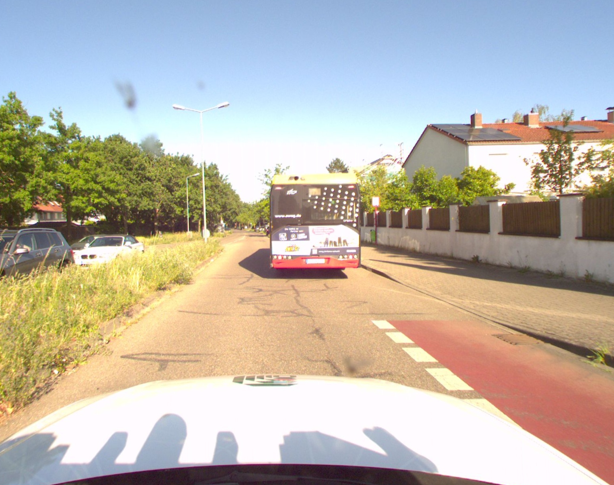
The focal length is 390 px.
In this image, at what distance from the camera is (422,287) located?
10.00 m

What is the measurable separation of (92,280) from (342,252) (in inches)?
248

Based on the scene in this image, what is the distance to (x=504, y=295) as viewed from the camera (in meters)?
8.51

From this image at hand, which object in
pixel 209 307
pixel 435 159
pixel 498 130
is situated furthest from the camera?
pixel 435 159

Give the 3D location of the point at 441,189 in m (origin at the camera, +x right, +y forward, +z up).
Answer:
(6.75, 21.14, 2.76)

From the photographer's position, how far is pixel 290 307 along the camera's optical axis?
295 inches

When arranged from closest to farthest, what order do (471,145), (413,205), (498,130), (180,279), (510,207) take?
1. (180,279)
2. (510,207)
3. (413,205)
4. (471,145)
5. (498,130)

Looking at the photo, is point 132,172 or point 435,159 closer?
point 435,159

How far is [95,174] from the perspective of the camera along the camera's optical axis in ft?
115

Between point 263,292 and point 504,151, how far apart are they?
20.8 m

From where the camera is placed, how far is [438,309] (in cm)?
756

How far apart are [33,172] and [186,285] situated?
22360mm

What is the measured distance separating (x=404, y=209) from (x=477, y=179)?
4338mm

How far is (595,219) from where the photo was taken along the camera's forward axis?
9467 millimetres

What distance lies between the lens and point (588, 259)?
9.59 metres

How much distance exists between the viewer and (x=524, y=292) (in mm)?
8718

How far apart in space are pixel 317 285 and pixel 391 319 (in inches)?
151

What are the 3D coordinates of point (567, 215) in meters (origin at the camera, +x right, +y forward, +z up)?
(6.06, 10.10, 0.66)

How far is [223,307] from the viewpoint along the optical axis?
7450mm

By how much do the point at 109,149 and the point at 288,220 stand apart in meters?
43.4

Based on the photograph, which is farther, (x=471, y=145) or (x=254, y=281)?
(x=471, y=145)

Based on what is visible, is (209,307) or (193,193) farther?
(193,193)

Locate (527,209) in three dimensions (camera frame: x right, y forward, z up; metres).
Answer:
(5.96, 11.62, 0.92)
